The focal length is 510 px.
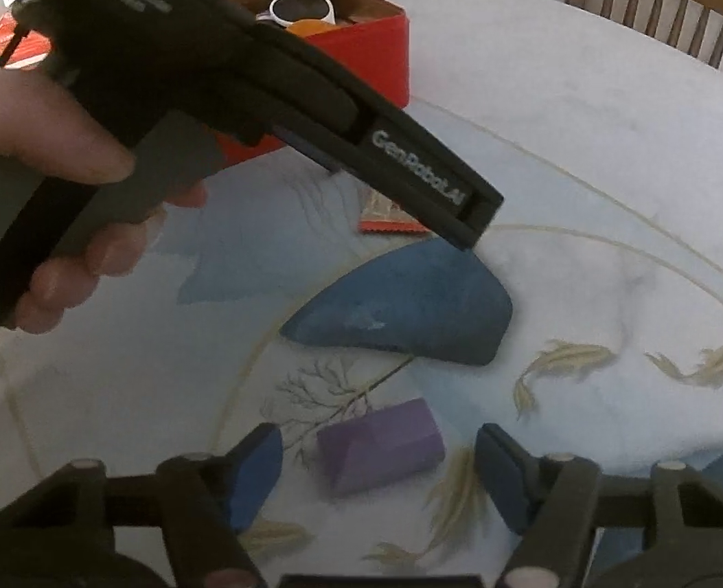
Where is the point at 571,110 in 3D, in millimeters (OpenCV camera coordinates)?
(139, -124, 308)

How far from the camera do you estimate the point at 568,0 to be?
3.011ft

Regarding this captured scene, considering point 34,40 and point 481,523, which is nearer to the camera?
point 481,523

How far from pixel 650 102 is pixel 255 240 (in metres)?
0.302

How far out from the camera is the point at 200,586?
5.3 cm

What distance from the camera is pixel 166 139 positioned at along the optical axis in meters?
0.128

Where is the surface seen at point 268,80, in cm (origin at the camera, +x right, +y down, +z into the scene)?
(-2.2, -4.9, 11.0)

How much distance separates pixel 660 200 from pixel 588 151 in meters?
0.054

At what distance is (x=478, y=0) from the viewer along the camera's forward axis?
1.552 feet

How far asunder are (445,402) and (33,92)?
158 mm

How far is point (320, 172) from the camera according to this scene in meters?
0.268

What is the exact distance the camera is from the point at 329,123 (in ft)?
0.381

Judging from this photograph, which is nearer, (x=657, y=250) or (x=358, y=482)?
(x=358, y=482)

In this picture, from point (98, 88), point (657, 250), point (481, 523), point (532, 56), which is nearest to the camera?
point (98, 88)

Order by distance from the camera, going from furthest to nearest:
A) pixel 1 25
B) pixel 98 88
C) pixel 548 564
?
pixel 1 25, pixel 98 88, pixel 548 564

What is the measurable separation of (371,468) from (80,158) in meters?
0.121

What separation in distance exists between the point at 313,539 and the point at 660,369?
14.5 cm

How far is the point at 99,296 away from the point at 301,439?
0.410ft

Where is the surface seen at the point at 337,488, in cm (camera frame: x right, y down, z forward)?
(-0.8, 6.2, 15.6)

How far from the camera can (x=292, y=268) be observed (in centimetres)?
22.3

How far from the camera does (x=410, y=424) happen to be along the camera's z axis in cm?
15.5

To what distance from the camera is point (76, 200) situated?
4.94 inches

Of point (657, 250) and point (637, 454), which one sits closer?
point (637, 454)
